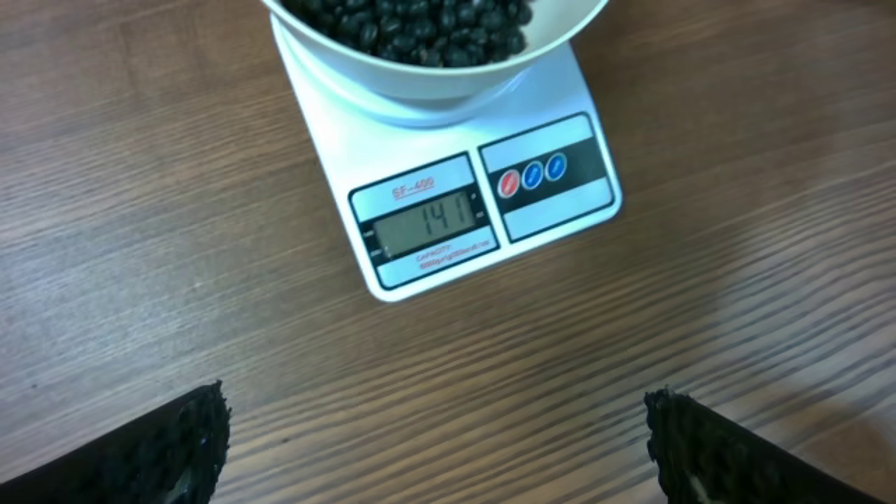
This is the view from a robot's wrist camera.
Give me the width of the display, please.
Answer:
Edge to edge, the display spans 19 mm.
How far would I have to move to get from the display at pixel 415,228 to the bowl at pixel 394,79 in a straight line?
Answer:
The distance from the display at pixel 415,228 to the bowl at pixel 394,79 is 87 mm.
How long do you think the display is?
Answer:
Judging from the image, the display is about 50 mm long.
